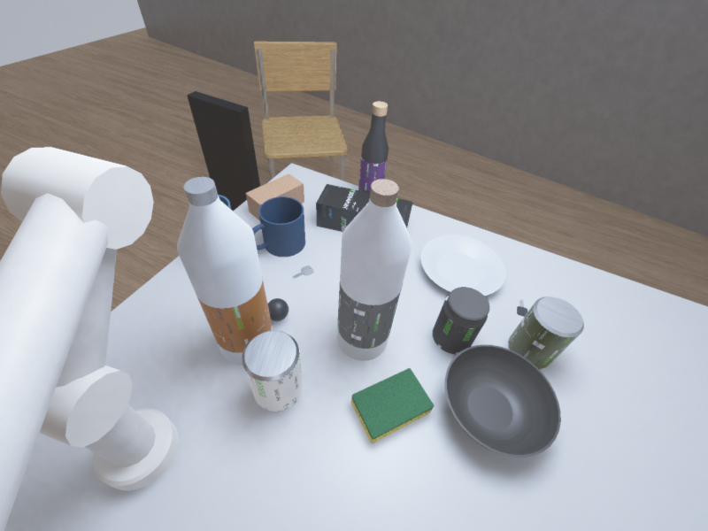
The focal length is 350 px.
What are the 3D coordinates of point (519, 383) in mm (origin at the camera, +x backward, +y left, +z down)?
(-551, -259, 184)

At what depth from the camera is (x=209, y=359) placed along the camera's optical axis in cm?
56.7

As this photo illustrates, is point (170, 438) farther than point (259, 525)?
Yes

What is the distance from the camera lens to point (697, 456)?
0.513 m

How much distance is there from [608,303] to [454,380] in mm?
395

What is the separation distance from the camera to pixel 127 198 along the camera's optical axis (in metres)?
0.296

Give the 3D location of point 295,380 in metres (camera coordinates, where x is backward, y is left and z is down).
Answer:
(-0.480, 0.080, 0.157)

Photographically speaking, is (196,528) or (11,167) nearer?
(11,167)

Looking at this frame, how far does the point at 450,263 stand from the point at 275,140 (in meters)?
1.475

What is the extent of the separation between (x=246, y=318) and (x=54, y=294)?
0.859 feet

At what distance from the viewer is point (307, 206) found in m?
0.845

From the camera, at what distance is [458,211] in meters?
2.324

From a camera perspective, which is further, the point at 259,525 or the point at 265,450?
the point at 265,450

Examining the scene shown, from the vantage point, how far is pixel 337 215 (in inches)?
29.91

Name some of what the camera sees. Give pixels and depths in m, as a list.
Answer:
- can [273, 369]: 0.447 m
- bottle [223, 269]: 0.401 m

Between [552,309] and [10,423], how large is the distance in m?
0.600

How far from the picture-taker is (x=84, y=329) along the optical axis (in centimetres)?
30.5

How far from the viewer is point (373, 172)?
79.4 centimetres
